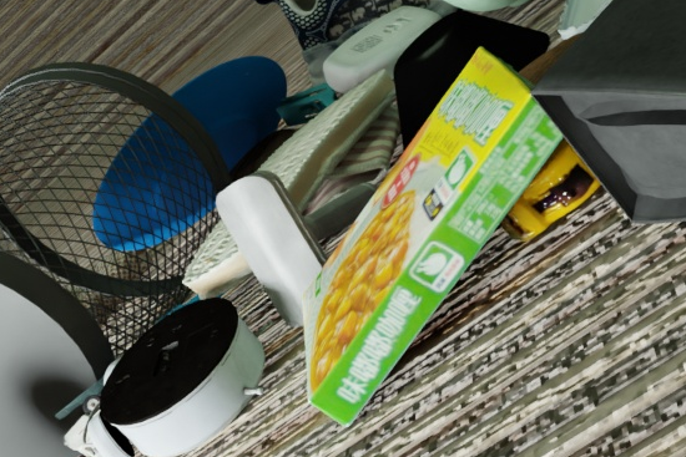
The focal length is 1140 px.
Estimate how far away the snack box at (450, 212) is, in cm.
54.6
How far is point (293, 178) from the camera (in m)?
0.766
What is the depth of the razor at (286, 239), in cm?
68.4
